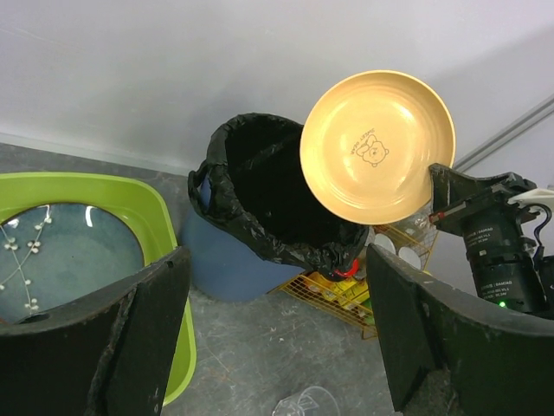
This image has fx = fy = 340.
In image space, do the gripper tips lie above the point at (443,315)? yes
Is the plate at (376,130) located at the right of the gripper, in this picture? yes
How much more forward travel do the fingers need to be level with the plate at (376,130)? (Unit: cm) about 29.1 cm
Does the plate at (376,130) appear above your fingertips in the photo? yes
